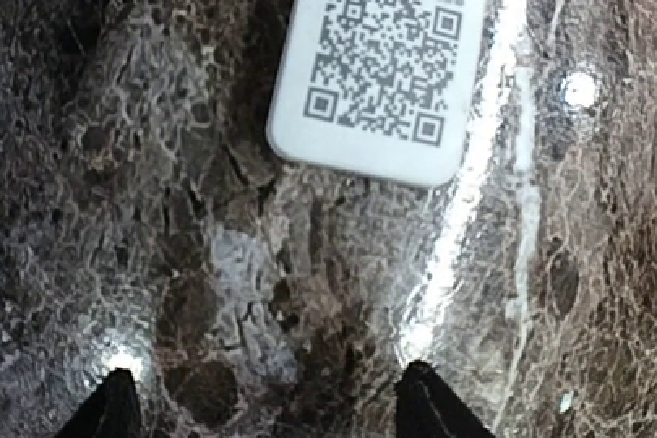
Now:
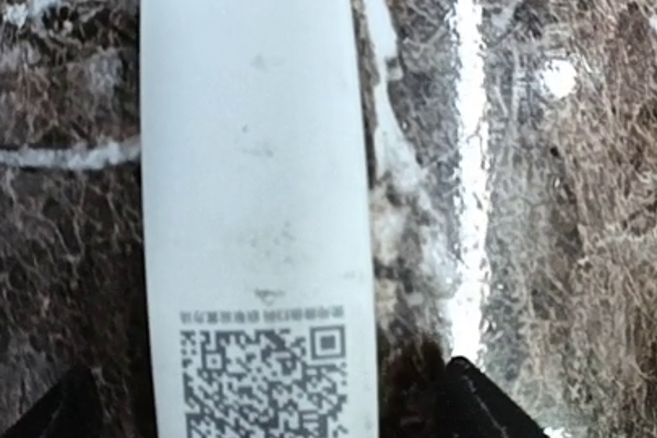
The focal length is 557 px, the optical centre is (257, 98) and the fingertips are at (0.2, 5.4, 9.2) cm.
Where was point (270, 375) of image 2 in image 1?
[396, 36]
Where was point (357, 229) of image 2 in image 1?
out of view
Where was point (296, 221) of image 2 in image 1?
out of view
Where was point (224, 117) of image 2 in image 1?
out of view
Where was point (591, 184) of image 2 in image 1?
[641, 23]
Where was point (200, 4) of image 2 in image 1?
out of view
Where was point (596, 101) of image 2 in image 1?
out of view
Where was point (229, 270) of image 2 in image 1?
out of view
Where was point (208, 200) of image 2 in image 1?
out of view
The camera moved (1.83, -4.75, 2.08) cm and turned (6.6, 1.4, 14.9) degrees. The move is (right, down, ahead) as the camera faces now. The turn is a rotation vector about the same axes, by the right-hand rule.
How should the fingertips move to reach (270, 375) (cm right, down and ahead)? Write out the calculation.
Match in image 1: (396, 36)
Lens distortion: too large to triangulate
Estimated depth ≈ 7.7 cm
Right of the camera ≈ 0.2 cm
Down from the camera ≈ 4.2 cm
From the fingertips = (right, down, depth) − fingertips = (0.2, 4.2, 7.7) − (0.2, 5.4, 9.2) = (0.0, -1.2, -1.5) cm
Between the fingers? maybe
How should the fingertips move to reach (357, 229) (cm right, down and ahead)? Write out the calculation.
Match in image 1: out of view, so can't triangulate
Estimated depth ≈ 8.1 cm
Right of the camera = (x − centre x) × depth / focal length = (357 − 257) × 8.1 / 557 = 1.5 cm
Down from the camera = (y − centre y) × depth / focal length = (229 − 98) × 8.1 / 557 = 1.9 cm
From the fingertips = (right, down, depth) − fingertips = (1.5, 1.9, 8.1) − (0.2, 5.4, 9.2) = (1.3, -3.5, -1.1) cm
Between the fingers? no
